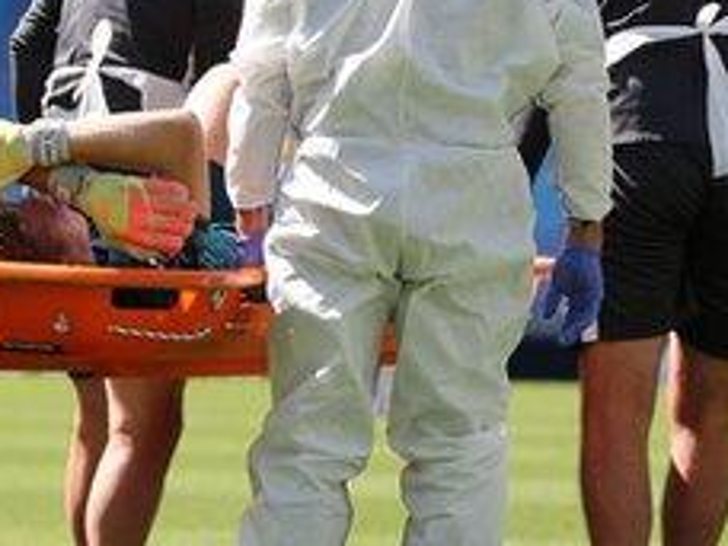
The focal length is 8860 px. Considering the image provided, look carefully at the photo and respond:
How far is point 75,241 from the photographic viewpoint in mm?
18448

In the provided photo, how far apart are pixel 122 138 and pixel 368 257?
2.03 feet

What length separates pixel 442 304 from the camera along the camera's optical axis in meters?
18.4

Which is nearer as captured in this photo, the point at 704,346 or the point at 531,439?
the point at 704,346

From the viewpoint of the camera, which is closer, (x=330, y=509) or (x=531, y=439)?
(x=330, y=509)

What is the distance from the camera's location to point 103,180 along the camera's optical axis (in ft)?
58.9

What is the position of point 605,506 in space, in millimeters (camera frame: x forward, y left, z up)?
(20091, -546, -528)

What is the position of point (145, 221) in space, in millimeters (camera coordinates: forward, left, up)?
(17949, 443, 104)

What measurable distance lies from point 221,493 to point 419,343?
17.2m

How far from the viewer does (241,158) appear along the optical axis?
18.7 m

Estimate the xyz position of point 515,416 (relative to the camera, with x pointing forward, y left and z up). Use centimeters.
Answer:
(4983, -85, -81)

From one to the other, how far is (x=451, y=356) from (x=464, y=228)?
274 millimetres

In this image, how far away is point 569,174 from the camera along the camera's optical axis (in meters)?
18.8

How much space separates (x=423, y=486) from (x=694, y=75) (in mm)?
2025

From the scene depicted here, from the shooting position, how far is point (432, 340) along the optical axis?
1843 centimetres

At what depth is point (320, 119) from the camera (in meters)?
18.5

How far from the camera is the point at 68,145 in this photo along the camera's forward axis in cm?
1813

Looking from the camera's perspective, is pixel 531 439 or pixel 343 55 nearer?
pixel 343 55

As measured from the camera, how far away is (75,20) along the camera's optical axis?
70.4ft

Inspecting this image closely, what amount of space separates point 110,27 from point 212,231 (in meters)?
2.57

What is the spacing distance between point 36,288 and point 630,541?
2.75 m
